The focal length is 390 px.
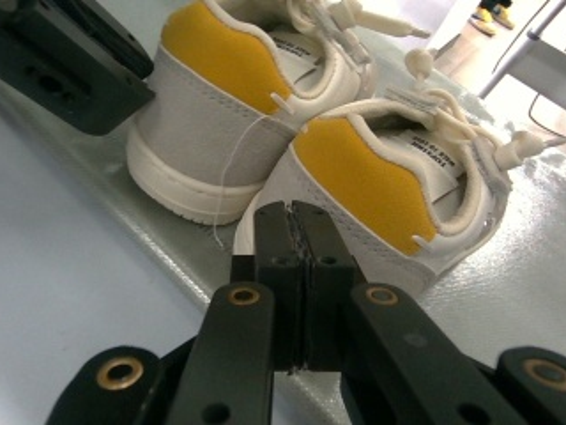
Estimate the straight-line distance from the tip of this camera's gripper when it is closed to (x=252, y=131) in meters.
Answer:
0.04

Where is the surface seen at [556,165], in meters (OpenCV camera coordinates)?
(0.186, -0.032, 0.274)

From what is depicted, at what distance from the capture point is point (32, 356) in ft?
0.35

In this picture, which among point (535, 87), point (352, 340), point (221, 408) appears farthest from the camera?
point (535, 87)

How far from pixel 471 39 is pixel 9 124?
2.80 meters

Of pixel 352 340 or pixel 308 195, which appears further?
pixel 308 195

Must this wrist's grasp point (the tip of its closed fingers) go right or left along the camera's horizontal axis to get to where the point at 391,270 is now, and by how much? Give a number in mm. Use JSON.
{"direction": "right", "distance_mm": 26}

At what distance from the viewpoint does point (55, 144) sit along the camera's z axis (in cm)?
14.9

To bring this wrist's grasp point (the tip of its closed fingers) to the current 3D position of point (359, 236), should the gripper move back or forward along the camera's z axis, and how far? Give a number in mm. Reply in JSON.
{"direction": "back", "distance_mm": 18}

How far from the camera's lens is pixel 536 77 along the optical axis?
1.50m

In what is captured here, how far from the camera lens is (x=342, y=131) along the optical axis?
0.300 feet

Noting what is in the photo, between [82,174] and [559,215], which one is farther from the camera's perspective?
[559,215]

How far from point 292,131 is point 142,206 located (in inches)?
2.60

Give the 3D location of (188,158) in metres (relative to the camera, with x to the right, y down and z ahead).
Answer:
(-0.033, -0.019, 0.130)

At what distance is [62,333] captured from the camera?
0.370ft

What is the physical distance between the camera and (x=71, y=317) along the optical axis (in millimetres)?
116

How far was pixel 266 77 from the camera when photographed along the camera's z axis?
0.12 metres

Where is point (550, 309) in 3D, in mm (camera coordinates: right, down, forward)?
(125, 45, 188)

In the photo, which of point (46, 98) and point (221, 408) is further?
point (46, 98)

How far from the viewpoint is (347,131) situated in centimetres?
9.1

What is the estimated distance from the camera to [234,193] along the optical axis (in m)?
0.14

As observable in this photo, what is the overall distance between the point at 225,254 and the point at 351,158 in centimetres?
7.2

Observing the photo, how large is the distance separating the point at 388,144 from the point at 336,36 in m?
0.06

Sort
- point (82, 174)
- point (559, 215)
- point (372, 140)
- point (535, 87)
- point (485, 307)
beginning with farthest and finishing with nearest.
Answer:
point (535, 87)
point (559, 215)
point (485, 307)
point (82, 174)
point (372, 140)

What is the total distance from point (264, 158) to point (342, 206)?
39mm

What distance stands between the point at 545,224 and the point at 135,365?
24.5 cm

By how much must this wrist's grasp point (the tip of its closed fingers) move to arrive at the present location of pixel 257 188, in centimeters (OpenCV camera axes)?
(-1.0, -1.5, 2.4)
